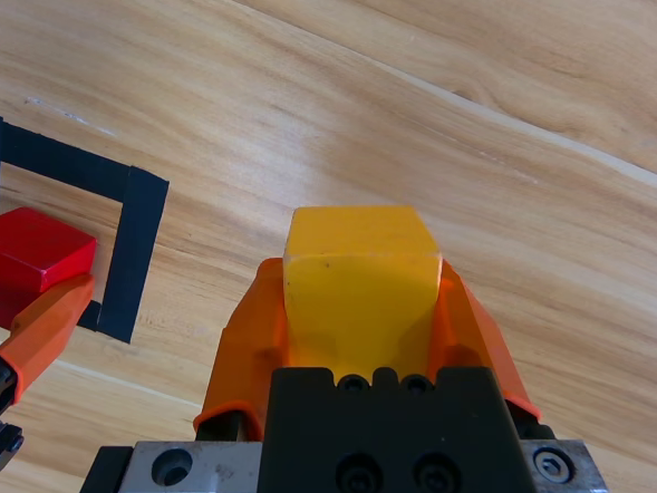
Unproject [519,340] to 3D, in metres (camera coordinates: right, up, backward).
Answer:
(0.106, -0.053, -0.241)

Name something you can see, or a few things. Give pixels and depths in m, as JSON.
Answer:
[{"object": "yellow cube", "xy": [360, 278], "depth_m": 0.113}]

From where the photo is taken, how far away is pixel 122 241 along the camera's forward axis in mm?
230

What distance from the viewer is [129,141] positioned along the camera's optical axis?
21.1 centimetres

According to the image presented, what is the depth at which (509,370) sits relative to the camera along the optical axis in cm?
9.6

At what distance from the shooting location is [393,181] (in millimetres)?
212

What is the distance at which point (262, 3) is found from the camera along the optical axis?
186 millimetres

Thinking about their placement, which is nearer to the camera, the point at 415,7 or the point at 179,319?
the point at 415,7

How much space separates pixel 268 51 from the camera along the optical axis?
0.634ft

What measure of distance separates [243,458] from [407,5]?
0.598 ft

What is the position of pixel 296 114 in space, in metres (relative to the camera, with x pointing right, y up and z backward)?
(-0.015, 0.061, -0.202)

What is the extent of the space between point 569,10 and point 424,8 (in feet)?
0.200

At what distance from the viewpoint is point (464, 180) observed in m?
0.210

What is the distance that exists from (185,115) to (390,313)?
14.5cm

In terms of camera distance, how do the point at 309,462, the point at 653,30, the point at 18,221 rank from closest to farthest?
1. the point at 309,462
2. the point at 653,30
3. the point at 18,221

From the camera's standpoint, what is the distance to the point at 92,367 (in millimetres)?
261

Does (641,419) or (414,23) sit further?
(641,419)
